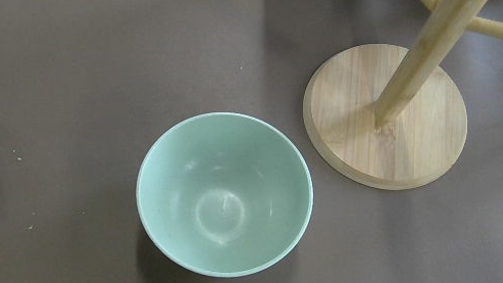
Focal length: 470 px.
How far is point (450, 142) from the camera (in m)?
0.42
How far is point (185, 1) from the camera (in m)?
0.49
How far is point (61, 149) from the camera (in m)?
0.43
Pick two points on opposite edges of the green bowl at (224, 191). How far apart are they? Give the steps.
Physical size ≈ 13.3 cm
Edge pixels: (137, 194), (312, 194)
Size in pixels = 312 - 137 = 175 px
